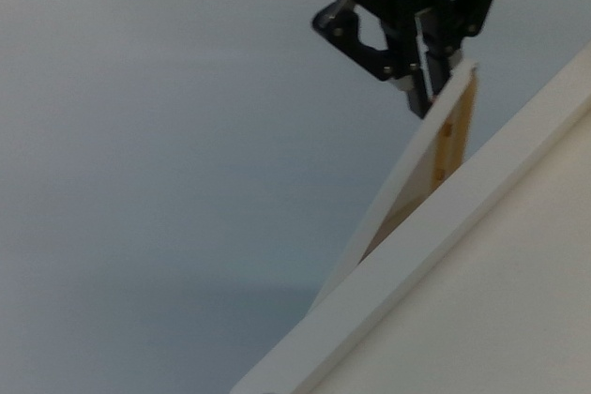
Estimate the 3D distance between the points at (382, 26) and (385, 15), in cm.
2.6
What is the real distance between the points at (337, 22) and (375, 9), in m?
0.03
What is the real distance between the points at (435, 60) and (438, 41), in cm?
1.7
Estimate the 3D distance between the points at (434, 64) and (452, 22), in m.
0.03
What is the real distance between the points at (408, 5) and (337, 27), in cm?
4.7
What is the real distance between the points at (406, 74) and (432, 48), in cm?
2.5
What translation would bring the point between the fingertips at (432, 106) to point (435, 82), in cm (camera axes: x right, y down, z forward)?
0.0, -1.5, -0.9
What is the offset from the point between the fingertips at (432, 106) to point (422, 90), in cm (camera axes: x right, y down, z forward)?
-1.2, -0.6, -2.4
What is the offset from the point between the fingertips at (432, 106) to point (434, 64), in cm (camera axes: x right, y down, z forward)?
-0.3, -2.4, -2.0
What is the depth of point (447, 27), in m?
0.54
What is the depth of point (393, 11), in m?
0.52
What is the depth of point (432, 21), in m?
0.54
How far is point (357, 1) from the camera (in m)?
0.51
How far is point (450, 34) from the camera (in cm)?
54.4
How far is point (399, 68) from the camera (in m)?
0.55
